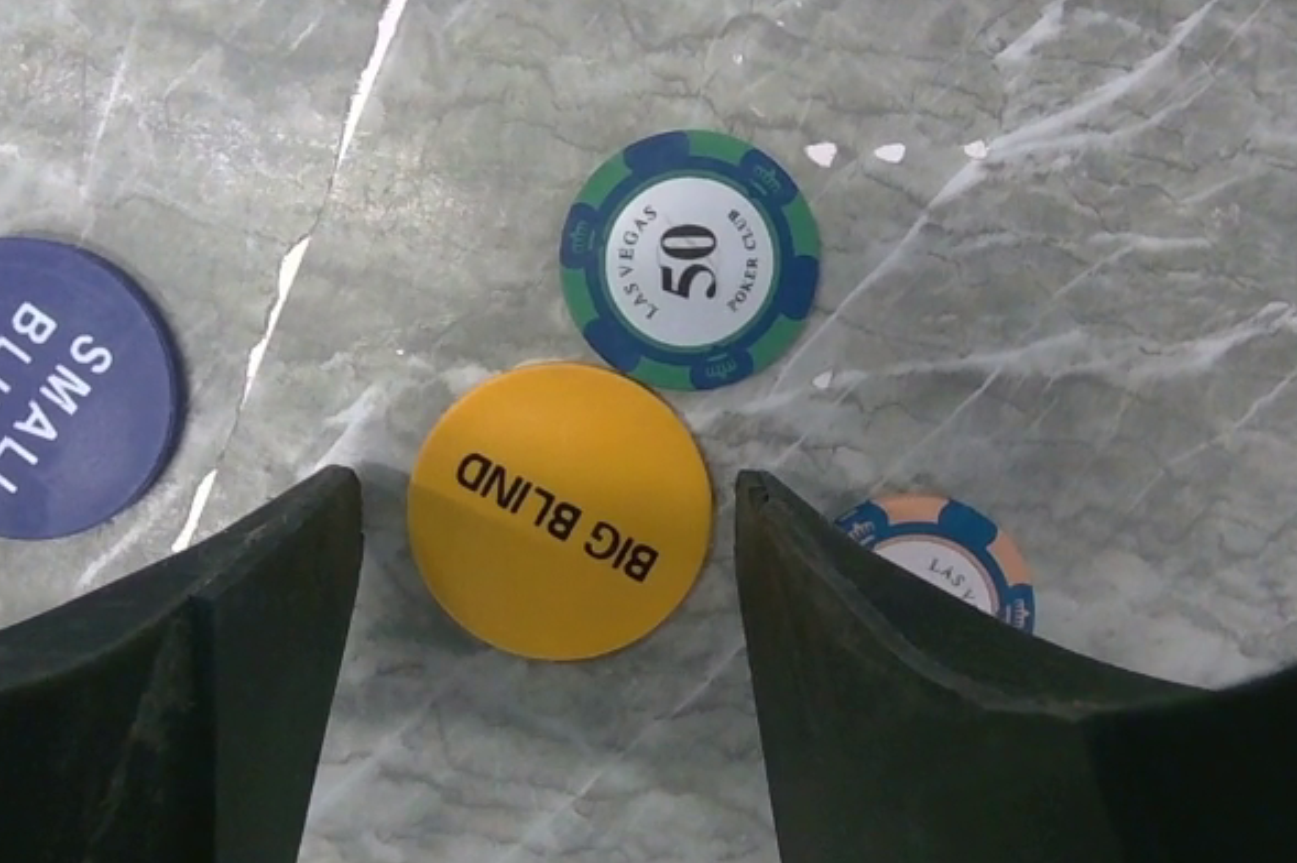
Q: Looking at the yellow BIG BLIND button at x=560, y=494, how wide is it?
a: 5 millimetres b: 48 millimetres c: 10 millimetres d: 22 millimetres
A: b: 48 millimetres
Q: distance from camera to the yellow BIG BLIND button at x=560, y=494?
a: 392 millimetres b: 151 millimetres c: 94 millimetres d: 243 millimetres
A: b: 151 millimetres
